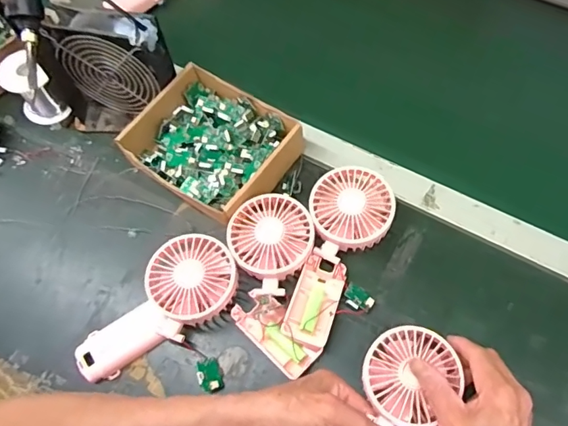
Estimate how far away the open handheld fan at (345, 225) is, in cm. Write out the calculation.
Opposite edges: (370, 169), (288, 334)
Physical size ~ 18.9 cm
Size in the image = sqrt((370 - 288)**2 + (334 - 169)**2) = 184 px
Focal length ~ 470 px
Depth = focal length * physical size / size in the image = 470 * 18.9 / 184 = 48.3 cm
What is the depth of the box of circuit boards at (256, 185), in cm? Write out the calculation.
Opposite edges: (153, 99), (276, 186)
Physical size ~ 17.5 cm
Size in the image = sqrt((276 - 153)**2 + (186 - 99)**2) = 151 px
Depth = focal length * physical size / size in the image = 470 * 17.5 / 151 = 54.5 cm
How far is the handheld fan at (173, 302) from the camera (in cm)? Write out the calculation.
Opposite edges: (78, 370), (230, 251)
Physical size ~ 19.3 cm
Size in the image = sqrt((230 - 78)**2 + (370 - 251)**2) = 193 px
Depth = focal length * physical size / size in the image = 470 * 19.3 / 193 = 47.0 cm
